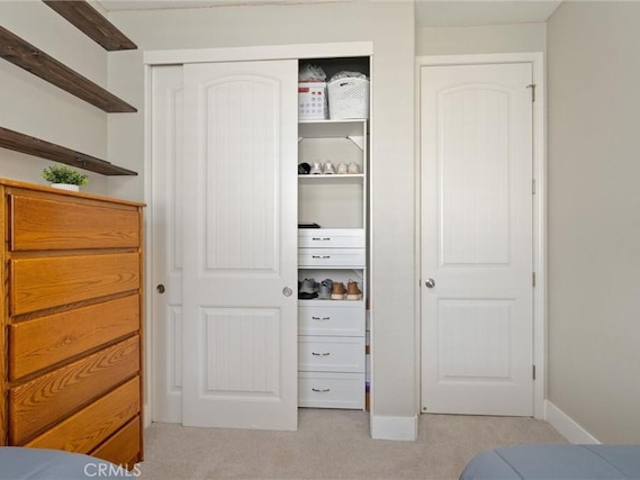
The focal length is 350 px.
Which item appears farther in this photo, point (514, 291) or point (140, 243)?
point (514, 291)

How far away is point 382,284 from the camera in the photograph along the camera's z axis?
2.07 metres

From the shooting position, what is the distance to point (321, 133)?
2.55 meters

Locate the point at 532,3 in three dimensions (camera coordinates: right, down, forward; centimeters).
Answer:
(131, -145, 212)

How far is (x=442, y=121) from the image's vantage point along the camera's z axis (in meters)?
2.37

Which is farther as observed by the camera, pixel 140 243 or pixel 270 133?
pixel 270 133

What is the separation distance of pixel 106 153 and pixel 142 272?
38.9 inches

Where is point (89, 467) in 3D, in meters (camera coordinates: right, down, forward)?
(-0.54, 0.53, 0.83)

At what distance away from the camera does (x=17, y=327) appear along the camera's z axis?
1117 millimetres

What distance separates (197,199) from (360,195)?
1.16m

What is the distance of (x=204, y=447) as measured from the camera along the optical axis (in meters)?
1.97

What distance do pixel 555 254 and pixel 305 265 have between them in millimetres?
1603

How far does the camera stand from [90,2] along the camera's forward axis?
7.05 feet

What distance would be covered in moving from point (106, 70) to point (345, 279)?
6.94 ft

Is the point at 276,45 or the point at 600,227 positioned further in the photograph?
the point at 276,45

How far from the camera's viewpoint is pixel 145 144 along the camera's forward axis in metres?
2.25

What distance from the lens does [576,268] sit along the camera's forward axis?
6.45 ft

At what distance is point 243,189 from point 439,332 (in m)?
1.61

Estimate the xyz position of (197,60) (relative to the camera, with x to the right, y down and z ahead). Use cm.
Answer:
(-76, -111, 219)

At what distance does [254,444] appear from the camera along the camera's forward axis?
6.54 ft

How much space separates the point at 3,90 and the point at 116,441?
1.64 m
